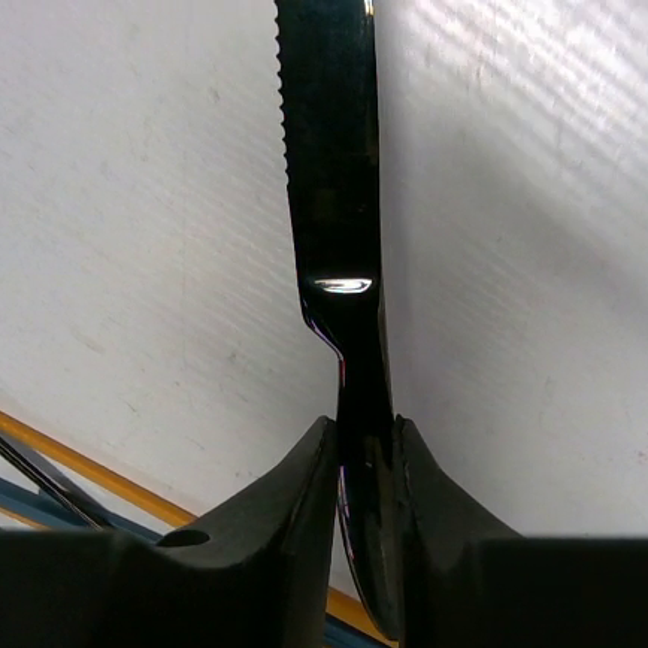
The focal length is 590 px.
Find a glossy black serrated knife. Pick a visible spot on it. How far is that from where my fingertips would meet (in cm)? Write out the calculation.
Where the fingertips would meet: pixel (366, 432), depth ≈ 14.9 cm
Glossy black serrated knife: pixel (326, 36), depth ≈ 10.2 cm
Ahead = object depth − fingertip depth = 10.2 − 14.9 = -4.7 cm
Right of the fingertips ≈ -0.5 cm
Down from the fingertips ≈ -7.5 cm
Distance = √(ahead² + right² + down²) = √((-4.7)² + (-0.5)² + (-7.5)²) = 8.9 cm
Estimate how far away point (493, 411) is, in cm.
16.8
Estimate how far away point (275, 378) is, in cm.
17.2
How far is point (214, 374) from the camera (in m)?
0.174
